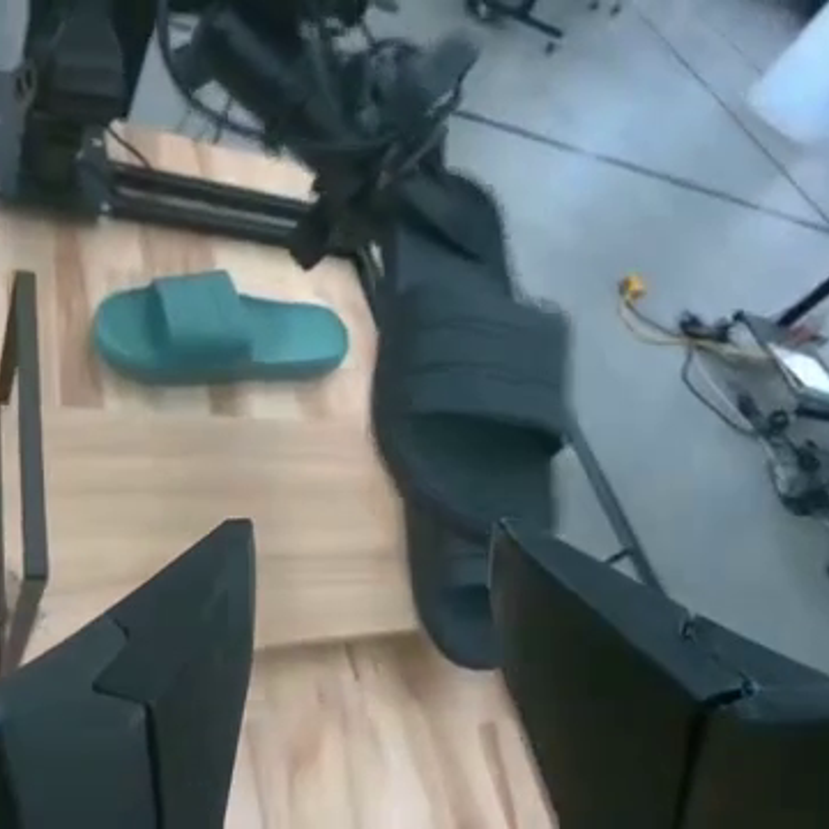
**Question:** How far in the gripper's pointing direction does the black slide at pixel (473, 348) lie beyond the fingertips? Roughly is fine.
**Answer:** about 27cm

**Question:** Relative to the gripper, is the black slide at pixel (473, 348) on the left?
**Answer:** no

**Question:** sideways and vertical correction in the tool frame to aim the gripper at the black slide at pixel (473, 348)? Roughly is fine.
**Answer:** 7cm right, then 4cm down

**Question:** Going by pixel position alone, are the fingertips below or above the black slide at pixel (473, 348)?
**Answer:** below

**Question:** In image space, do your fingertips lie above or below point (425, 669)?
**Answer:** above

